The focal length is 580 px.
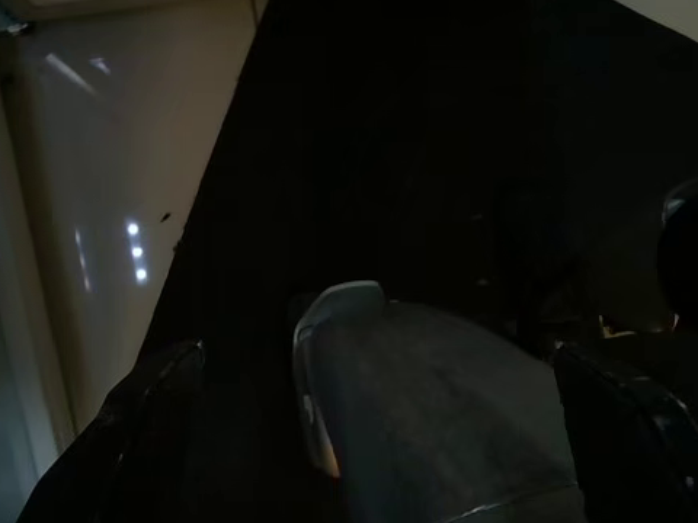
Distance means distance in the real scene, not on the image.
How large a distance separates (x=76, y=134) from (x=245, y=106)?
165 mm

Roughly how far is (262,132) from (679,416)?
55.6cm

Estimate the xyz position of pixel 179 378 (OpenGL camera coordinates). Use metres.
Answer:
(-0.028, -0.019, -0.095)

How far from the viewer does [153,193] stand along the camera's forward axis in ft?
1.893

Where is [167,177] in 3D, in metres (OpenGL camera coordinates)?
(-0.180, 0.083, -0.580)

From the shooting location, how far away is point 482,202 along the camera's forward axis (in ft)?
2.045

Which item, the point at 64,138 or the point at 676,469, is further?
the point at 64,138

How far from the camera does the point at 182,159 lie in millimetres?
583

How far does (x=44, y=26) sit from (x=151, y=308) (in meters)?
0.282

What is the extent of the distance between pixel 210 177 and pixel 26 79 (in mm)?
189

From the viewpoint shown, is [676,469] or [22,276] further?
[22,276]

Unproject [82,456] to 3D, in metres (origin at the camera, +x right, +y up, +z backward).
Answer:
(-0.035, -0.025, -0.074)

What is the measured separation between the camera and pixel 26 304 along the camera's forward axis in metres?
0.510

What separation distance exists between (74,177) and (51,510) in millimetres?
552

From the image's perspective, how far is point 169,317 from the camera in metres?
0.581

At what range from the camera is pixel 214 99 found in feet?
1.928

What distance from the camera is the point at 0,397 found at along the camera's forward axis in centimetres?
45.6

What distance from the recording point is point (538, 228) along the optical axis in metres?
0.630

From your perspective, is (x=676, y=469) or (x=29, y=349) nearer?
(x=676, y=469)

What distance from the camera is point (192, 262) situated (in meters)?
0.586

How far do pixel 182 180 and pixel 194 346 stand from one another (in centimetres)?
50.6
